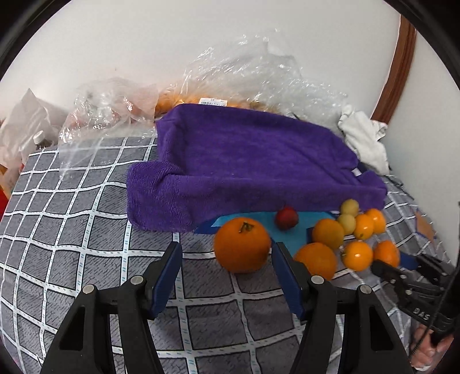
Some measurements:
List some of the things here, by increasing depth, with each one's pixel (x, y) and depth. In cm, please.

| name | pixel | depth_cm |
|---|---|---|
| orange fruit | [241, 244] | 11.5 |
| orange fruit | [318, 259] | 11.8 |
| orange fruit | [357, 256] | 13.2 |
| orange fruit | [329, 232] | 14.4 |
| small red fruit | [286, 218] | 15.9 |
| orange fruit | [363, 230] | 16.2 |
| purple towel | [213, 162] | 21.7 |
| clear plastic bag | [115, 108] | 22.0 |
| white cloth | [362, 134] | 32.2 |
| clear plastic bag | [257, 72] | 34.1 |

